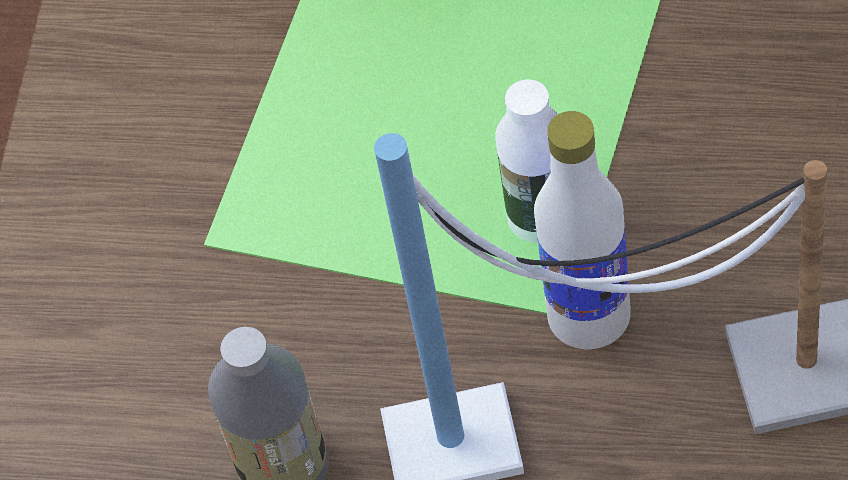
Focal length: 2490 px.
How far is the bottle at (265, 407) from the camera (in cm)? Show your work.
True span: about 6.3 cm
Endpoints: (218, 422), (309, 395)
Apparent span = sqrt((309 - 218)^2 + (422 - 395)^2) = 95 px
Distance from the camera = focal length * true span / apparent span = 2490 * 6.3 / 95 = 165.1 cm
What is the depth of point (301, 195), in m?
1.872
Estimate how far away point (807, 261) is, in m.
1.616
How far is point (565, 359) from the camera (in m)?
1.775
